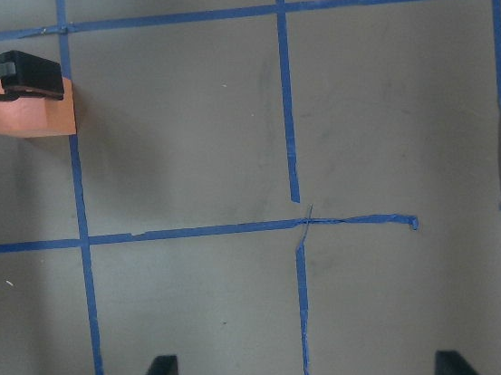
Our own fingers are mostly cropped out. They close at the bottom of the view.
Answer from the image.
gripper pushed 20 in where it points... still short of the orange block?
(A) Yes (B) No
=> (B) No
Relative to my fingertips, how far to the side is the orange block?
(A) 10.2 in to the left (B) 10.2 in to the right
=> (A) 10.2 in to the left
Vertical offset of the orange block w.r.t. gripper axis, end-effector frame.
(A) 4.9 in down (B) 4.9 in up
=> (B) 4.9 in up
